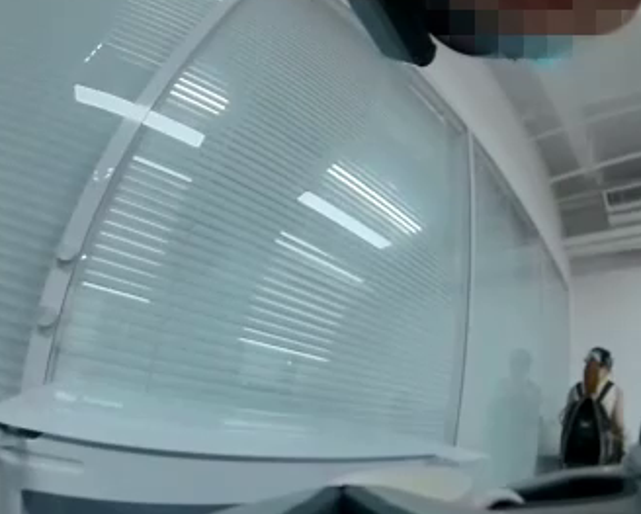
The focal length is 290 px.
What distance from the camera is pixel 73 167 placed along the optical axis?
0.43 meters

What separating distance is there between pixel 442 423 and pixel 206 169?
41.94 inches

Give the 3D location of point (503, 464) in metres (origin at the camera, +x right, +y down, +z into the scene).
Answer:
(1.015, 1.052, 1.165)

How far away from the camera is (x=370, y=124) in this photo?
1020 mm

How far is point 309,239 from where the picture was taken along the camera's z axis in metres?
0.73

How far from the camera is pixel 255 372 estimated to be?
550mm

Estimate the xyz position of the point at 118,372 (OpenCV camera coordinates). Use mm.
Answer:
(-334, 169, 400)

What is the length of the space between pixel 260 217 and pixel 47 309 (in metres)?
0.44

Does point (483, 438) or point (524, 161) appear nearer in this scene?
point (483, 438)

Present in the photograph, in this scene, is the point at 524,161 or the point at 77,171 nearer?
the point at 77,171

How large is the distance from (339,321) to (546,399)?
217.0cm

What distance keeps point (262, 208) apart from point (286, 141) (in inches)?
8.38

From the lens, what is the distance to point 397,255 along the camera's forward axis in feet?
3.05

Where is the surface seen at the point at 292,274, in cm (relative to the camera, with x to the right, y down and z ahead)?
(-6.4, 3.8, 67.1)

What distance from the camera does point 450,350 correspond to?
1.01 metres

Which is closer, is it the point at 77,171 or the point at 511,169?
the point at 77,171

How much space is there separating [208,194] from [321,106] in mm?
492

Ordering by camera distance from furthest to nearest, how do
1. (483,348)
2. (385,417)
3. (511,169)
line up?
(511,169) > (483,348) > (385,417)

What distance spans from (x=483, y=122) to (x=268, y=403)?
2.10 meters

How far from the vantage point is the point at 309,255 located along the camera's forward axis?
2.351ft

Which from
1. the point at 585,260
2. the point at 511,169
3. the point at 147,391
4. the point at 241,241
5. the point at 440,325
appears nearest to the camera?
the point at 147,391

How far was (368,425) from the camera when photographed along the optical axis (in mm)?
691

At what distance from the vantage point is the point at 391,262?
0.90 m
